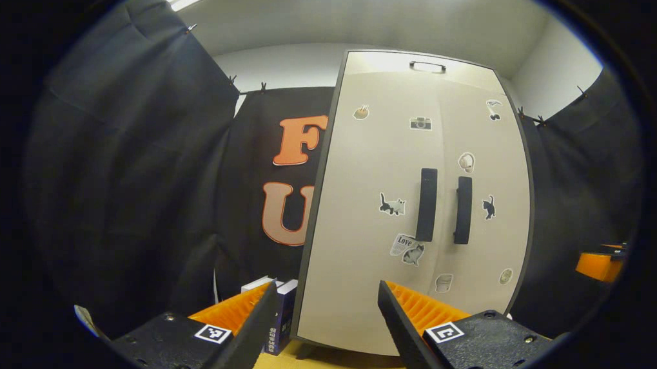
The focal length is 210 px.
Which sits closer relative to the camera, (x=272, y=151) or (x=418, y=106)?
(x=418, y=106)

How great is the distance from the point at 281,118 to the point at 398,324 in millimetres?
1119

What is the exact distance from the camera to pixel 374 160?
41.8 cm

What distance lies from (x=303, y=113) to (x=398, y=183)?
806mm

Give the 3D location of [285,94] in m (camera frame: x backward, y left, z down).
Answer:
(-1.101, 0.257, -0.604)

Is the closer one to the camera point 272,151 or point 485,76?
point 485,76

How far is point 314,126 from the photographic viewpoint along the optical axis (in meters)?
0.984

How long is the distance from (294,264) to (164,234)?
1.901ft

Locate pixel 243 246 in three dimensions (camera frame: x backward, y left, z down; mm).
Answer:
(-906, 416, 342)

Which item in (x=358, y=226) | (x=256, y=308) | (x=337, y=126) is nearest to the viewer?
(x=256, y=308)

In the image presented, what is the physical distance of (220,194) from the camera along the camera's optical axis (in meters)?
0.934

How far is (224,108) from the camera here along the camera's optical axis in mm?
986

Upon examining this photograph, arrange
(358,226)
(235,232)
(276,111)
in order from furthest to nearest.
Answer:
(276,111), (235,232), (358,226)

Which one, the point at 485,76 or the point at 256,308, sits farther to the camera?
the point at 485,76

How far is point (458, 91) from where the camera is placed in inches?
16.60

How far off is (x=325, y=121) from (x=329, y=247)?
774 millimetres

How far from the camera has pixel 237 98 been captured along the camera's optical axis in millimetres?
1128

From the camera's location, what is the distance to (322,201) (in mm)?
422

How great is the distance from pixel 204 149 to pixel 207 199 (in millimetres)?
270

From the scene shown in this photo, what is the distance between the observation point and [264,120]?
106.3 centimetres

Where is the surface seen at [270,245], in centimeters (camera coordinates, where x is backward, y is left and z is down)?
(-89.2, 27.0, 32.2)

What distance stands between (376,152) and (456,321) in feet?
1.275

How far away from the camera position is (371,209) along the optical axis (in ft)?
1.295
